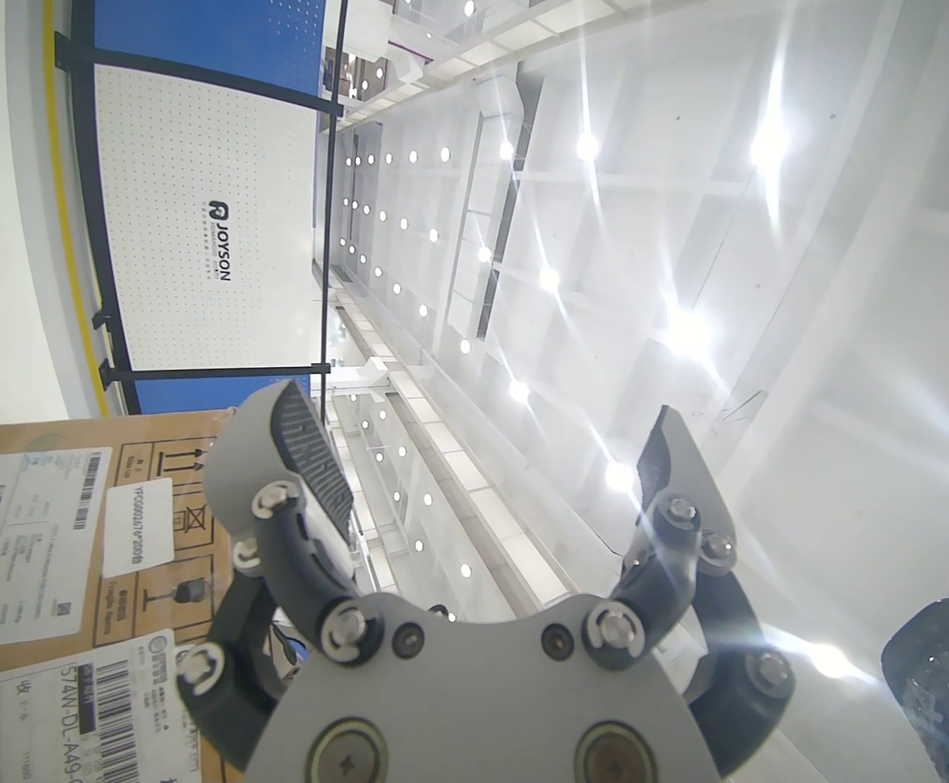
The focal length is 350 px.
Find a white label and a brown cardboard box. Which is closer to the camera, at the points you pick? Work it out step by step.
White label: pixel (139, 529), depth ≈ 16.9 cm
Brown cardboard box: pixel (150, 447), depth ≈ 19.7 cm
Comparison: 16.9 < 19.7
Closer to the camera: white label
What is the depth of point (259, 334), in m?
2.122
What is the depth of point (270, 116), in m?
1.648
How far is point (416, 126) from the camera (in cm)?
708.9
